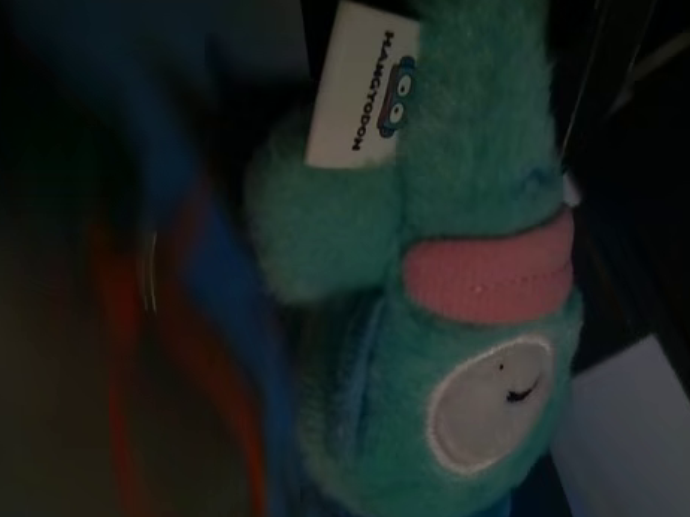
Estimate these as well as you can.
Would you say the point at column 350, row 133 sits under 0.1 m away from the camera?
Answer: Yes.
What's the as-the-crow-flies distance from the point at column 398, row 348 to the point at column 405, row 114?
Answer: About 0.033 m apart.
I need the actual distance from the point at column 173, row 459 to the point at column 96, row 499, not the on-screen one.
Answer: approx 0.019 m
The point at column 398, row 348 is how far from the camera?
Answer: Roughly 0.086 m from the viewpoint.
Give the depth of the point at column 173, row 459 relative to the camera.
Answer: Approximately 0.112 m.
